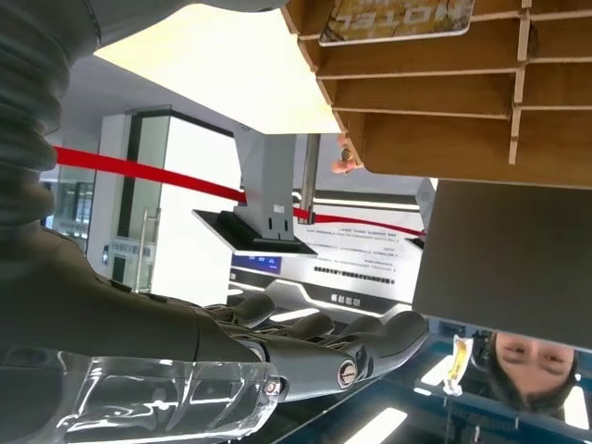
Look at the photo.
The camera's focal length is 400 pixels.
distance from camera to the surface at <374, 164> in cm?
24.9
Find the depth of the surface at <405, 27>. Report lengths in cm.
12.5
How much is the distance from the surface at <405, 27> to the surface at <407, 31> in cm?
0.2
